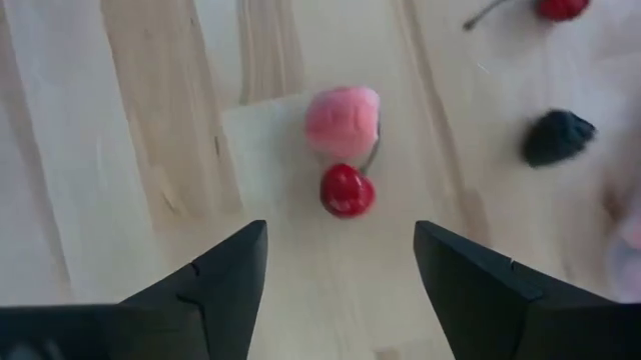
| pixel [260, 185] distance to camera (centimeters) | 15.3 |
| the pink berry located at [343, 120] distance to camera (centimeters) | 13.0 |
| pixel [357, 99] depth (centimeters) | 13.0 |
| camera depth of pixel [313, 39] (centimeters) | 15.4 |
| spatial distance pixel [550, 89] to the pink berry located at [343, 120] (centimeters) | 10.6 |
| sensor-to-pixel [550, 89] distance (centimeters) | 15.5 |
